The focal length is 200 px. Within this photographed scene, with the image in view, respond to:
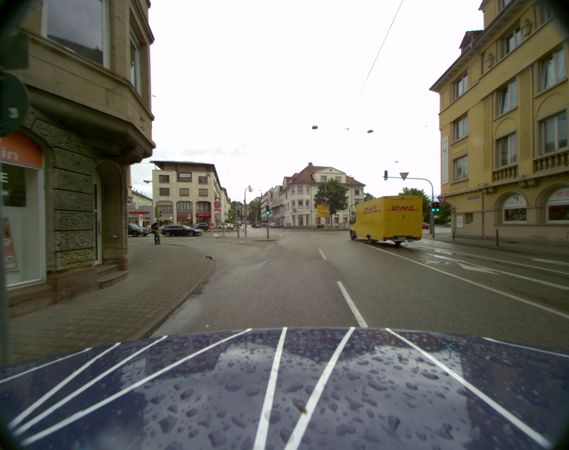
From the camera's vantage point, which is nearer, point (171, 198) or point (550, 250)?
point (550, 250)

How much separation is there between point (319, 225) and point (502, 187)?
119ft

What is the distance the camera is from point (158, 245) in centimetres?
1506

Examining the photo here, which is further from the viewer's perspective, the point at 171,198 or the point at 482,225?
the point at 171,198

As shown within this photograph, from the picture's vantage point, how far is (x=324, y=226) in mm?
49016

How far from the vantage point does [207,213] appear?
49.0m

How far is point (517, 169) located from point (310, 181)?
38.8 meters

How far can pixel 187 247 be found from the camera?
47.1 ft

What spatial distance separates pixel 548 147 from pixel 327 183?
31.9 meters

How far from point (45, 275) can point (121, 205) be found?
2489 millimetres

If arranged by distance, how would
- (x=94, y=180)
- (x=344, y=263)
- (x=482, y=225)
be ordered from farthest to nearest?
(x=482, y=225), (x=344, y=263), (x=94, y=180)

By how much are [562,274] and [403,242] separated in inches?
197

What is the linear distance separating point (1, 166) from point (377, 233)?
515 inches

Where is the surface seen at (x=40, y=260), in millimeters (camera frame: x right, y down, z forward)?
(-4422, 591, 3597)

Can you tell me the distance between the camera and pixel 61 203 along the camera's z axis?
3.75 metres

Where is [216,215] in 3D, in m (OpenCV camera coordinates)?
(-17.50, -2.89, 50.33)

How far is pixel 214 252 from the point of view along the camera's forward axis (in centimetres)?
1153

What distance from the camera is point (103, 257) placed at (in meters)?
5.39

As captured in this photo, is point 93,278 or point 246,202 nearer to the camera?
point 93,278

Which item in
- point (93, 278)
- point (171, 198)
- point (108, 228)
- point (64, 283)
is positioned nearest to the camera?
point (64, 283)

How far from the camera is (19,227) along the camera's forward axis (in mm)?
3617

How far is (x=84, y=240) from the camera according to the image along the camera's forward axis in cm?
413

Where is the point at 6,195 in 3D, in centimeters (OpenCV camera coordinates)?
(-906, -104, 649)
